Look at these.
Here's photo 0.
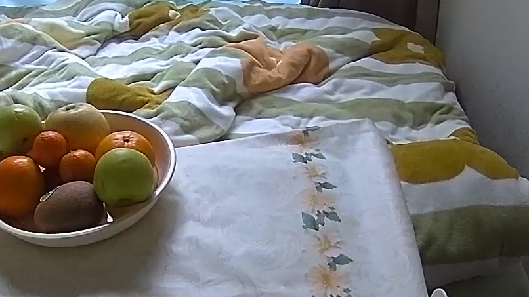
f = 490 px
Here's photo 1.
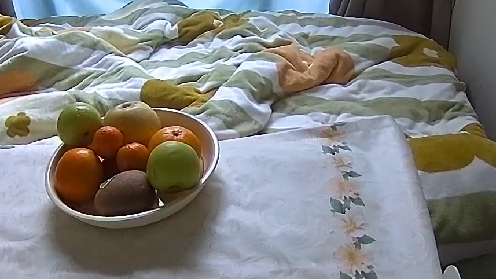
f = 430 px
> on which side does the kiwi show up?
left
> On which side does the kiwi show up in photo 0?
left
